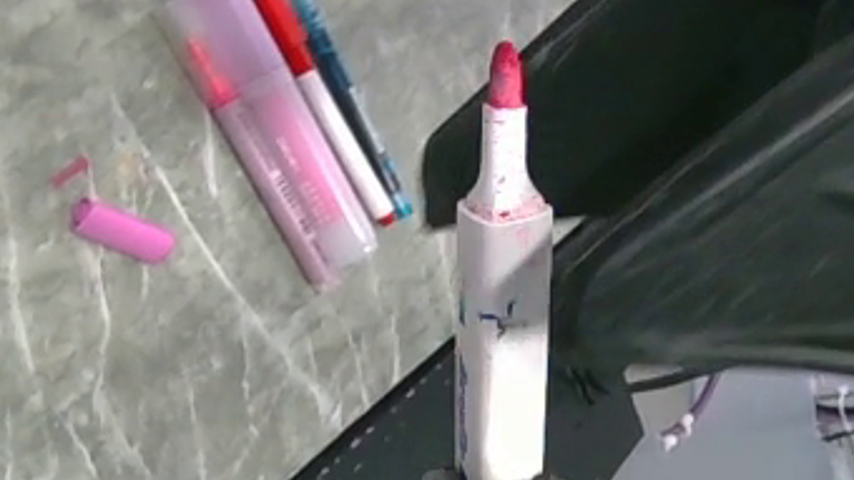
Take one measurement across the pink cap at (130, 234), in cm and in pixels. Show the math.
Physical span ≈ 3.2 cm
Edges: (71, 211), (169, 250)
Apparent span = √((169 - 71)² + (250 - 211)²) = 105 px
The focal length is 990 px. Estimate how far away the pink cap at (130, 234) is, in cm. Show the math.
Distance from the camera = focal length × physical span / apparent span = 990 × 3.2 / 105 = 30.2 cm
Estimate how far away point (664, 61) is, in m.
0.154
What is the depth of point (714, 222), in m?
0.109
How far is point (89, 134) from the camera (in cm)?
31.9
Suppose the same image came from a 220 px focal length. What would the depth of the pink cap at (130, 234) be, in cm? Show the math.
Distance from the camera = focal length × physical span / apparent span = 220 × 3.2 / 105 = 6.7 cm
